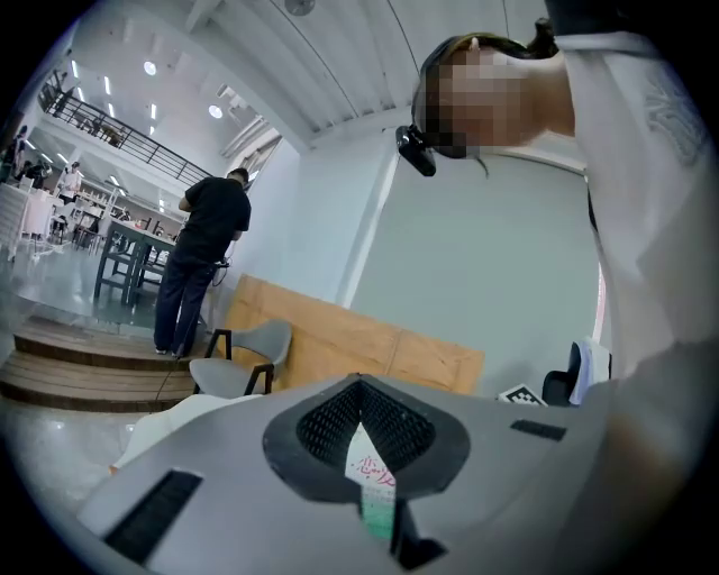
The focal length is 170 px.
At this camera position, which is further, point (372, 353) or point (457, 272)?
point (457, 272)

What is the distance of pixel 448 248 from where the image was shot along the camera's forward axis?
1.019 meters

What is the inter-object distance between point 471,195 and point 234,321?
2322 mm

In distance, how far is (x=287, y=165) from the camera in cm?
194.0

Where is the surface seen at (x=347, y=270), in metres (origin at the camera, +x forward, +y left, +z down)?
(1.120, 0.070, -0.122)

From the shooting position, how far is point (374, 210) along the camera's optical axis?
1247 mm

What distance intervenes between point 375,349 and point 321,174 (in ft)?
5.464

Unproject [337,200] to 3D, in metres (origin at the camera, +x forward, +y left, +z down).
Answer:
(1.287, 0.168, -0.720)

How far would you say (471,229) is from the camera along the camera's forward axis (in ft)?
3.211

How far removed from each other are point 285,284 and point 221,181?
95.4 centimetres

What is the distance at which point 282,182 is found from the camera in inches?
71.94

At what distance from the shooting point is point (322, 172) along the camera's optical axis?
1498 mm

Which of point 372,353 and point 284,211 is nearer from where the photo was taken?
point 372,353

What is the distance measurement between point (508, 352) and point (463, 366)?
38.9 centimetres

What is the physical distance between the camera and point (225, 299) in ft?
5.061

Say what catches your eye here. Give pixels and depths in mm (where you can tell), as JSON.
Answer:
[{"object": "bystander", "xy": [201, 258], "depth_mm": 981}, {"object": "book", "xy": [374, 486]}]

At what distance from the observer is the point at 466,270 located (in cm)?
94.7

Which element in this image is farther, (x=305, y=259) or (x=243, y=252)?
(x=243, y=252)
